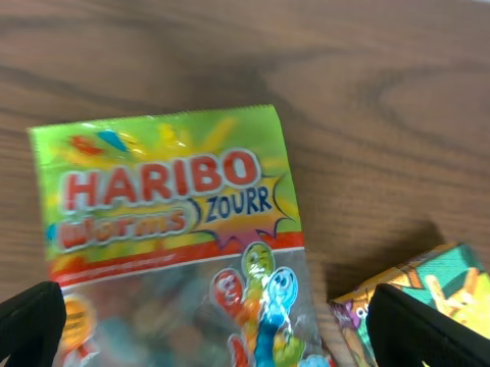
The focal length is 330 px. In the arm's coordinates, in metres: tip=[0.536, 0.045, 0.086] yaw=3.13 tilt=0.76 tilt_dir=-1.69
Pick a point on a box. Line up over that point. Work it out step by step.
Box: pixel (443, 278)
Spot straight below the gripper: (197, 294)
Error right in the image ≈ 0.127 m
Error up in the image ≈ 0.007 m
Image right, in the arm's axes = (cos(yaw), sin(yaw)) = (cos(3.13), sin(3.13)) = (-1.000, 0.012)
Image up, in the arm's axes = (-sin(yaw), cos(yaw)) = (-0.012, -1.000)
Move = error right * image right + error up * image up = 0.127 * (-1.000, 0.012) + 0.007 * (-0.012, -1.000) = (-0.127, -0.005) m
Target = tip + move = (0.536, 0.045) + (-0.127, -0.005) = (0.409, 0.040) m
Length of the move = sqrt((-0.127)^2 + (-0.005)^2) = 0.127 m
Lined up already (within 0.02 m)? 0.127 >= 0.02, so no
